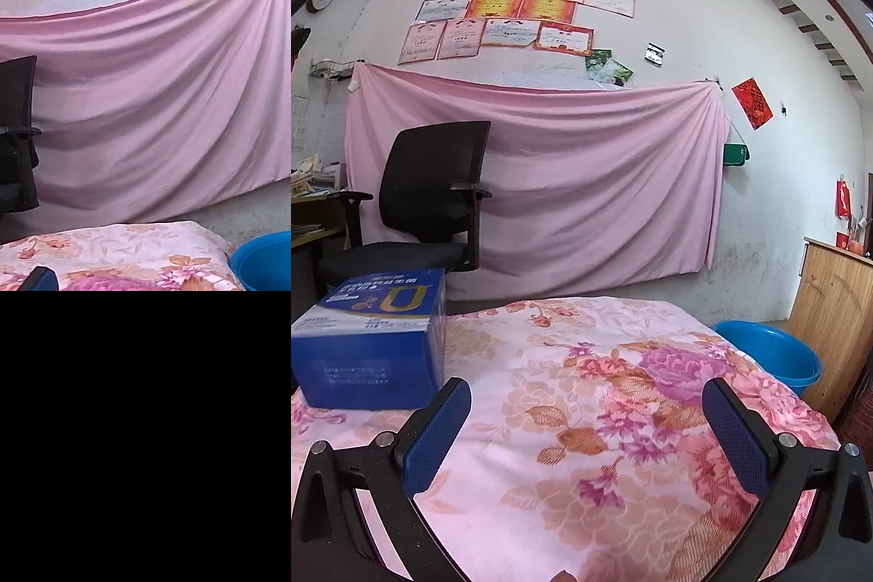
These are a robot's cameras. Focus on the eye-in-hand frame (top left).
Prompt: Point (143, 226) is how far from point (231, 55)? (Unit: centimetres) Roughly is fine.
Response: 94

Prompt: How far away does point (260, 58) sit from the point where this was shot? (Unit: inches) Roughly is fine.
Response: 47

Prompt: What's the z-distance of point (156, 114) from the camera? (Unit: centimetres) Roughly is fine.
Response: 121

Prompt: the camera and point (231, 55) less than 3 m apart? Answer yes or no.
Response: Yes.

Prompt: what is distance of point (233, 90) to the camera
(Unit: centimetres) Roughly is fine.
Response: 120

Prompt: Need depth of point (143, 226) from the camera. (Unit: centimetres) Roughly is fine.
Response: 52

